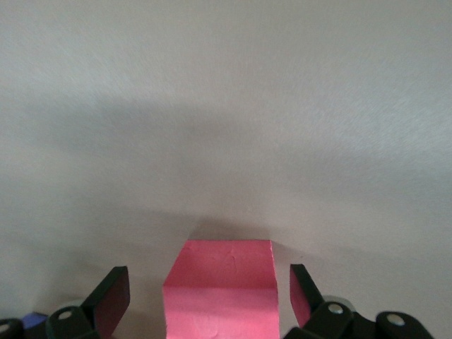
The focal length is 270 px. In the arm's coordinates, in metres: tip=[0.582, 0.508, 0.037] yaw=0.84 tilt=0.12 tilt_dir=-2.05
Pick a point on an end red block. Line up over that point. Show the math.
End red block: pixel (219, 282)
Where the gripper would land: (209, 270)
Offset right in the image ≈ 0.009 m
Offset up in the image ≈ 0.007 m, after correcting for the viewing angle (in raw pixels, the point is below the landing spot)
Image right, in the arm's axes = (cos(yaw), sin(yaw)) = (cos(0.84), sin(0.84)) = (0.667, 0.745)
Image up, in the arm's axes = (-sin(yaw), cos(yaw)) = (-0.745, 0.667)
Move = offset right · image right + offset up · image up = 0.009 · (0.667, 0.745) + 0.007 · (-0.745, 0.667) = (0.001, 0.011) m
Target = tip + move = (0.582, 0.508) + (0.001, 0.011) = (0.583, 0.519) m
Length of the move = √(0.001² + 0.011²) = 0.011 m
Lined up already (within 0.02 m)? 0.011 < 0.02, so yes
